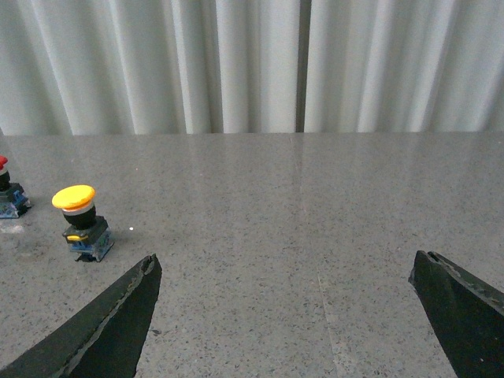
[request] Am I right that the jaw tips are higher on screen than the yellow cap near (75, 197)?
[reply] No.
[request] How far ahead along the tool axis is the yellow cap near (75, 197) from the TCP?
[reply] Around 7.4 in to go.
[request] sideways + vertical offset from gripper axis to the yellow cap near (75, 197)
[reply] It's 7.2 in left and 3.5 in down in the gripper's frame.
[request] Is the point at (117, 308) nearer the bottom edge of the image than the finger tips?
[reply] Yes.
